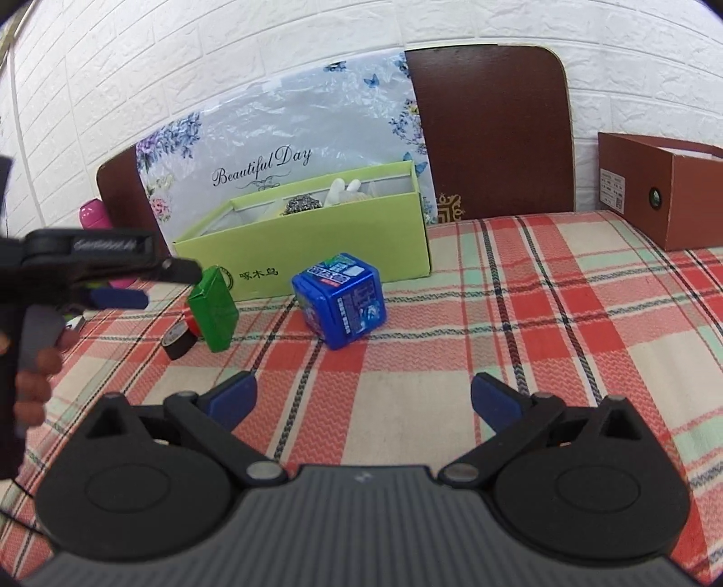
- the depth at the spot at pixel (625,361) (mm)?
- 182 millimetres
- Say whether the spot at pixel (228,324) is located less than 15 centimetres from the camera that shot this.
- Nope
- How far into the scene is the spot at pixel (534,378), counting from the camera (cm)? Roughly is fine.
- 20 centimetres
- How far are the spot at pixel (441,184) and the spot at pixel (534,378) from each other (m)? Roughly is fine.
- 0.31 metres
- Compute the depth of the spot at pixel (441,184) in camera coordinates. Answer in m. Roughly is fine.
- 0.43 metres
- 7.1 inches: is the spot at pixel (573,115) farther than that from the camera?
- Yep
